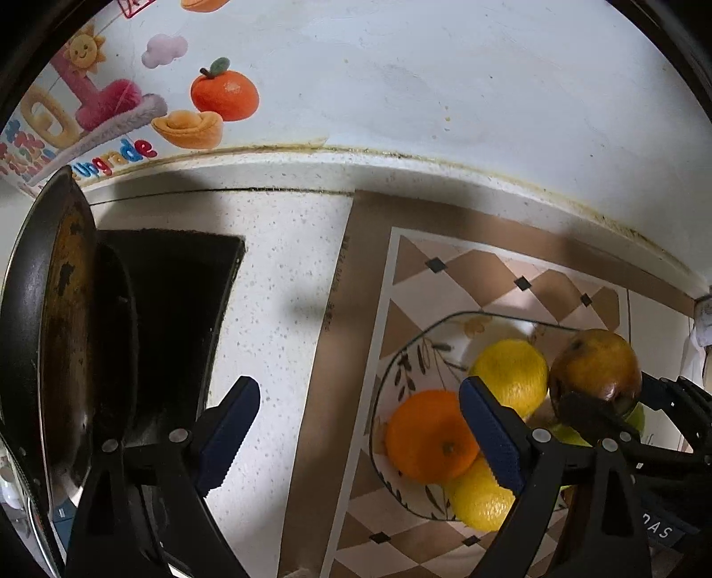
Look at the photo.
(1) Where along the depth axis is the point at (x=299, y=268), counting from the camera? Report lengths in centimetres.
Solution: 22.9 centimetres.
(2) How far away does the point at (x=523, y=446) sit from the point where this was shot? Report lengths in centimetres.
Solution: 6.3 centimetres.
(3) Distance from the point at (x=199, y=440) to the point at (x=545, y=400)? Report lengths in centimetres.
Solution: 23.9 centimetres.
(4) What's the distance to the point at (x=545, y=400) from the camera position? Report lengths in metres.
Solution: 0.178 metres.
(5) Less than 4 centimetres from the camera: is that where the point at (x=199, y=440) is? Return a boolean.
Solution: False
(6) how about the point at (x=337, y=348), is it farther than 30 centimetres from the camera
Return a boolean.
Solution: False
